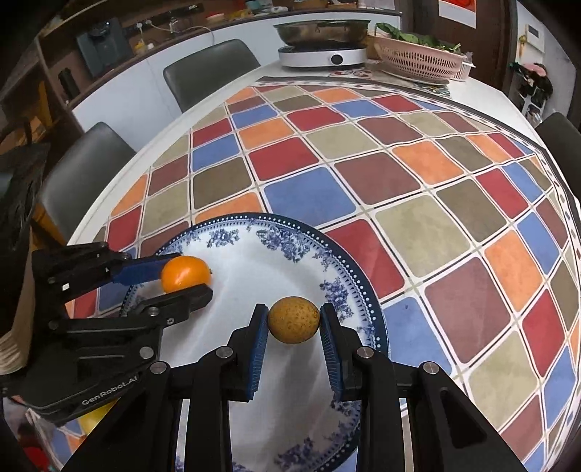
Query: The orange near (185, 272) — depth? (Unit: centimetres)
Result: Approx. 14.0 centimetres.
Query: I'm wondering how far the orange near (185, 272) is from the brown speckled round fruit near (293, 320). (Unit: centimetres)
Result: Approx. 8.4 centimetres.
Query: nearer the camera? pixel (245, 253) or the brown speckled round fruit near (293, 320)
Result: The brown speckled round fruit near (293, 320).
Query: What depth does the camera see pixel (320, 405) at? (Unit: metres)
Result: Approx. 0.110 metres.
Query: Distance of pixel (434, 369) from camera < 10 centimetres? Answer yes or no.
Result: Yes.
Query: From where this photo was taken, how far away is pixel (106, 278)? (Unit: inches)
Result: Approx. 4.9 inches.
